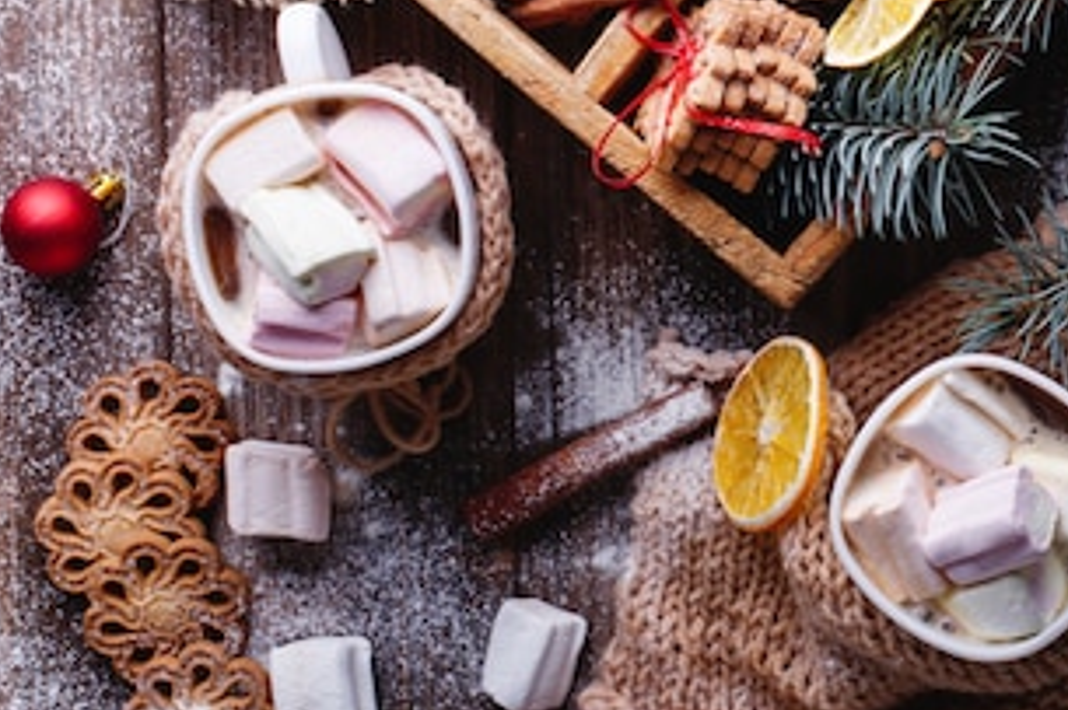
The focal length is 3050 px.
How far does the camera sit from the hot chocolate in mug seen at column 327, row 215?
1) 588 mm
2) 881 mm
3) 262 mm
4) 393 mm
2
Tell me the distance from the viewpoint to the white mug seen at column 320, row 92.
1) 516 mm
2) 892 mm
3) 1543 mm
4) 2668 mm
2
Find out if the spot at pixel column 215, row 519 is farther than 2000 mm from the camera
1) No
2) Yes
1
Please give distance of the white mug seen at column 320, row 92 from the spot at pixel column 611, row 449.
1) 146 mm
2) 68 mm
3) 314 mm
1
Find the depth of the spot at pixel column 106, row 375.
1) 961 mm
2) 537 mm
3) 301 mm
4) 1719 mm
1
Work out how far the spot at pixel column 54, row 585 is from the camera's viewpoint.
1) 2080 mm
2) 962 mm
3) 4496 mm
2
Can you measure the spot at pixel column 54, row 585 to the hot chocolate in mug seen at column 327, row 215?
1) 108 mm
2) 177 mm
2
